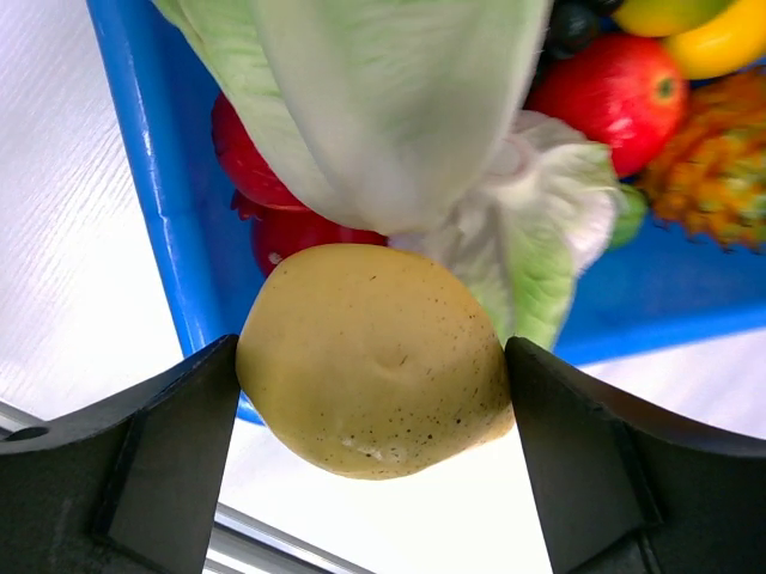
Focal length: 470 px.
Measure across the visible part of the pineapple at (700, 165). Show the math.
Physical size ≈ 8.6 cm
Edge pixels: (700, 87), (700, 233)
Size in the image = 233 − 87 = 146 px
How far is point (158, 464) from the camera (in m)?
0.090
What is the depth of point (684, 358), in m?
0.407
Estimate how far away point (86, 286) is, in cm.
28.5
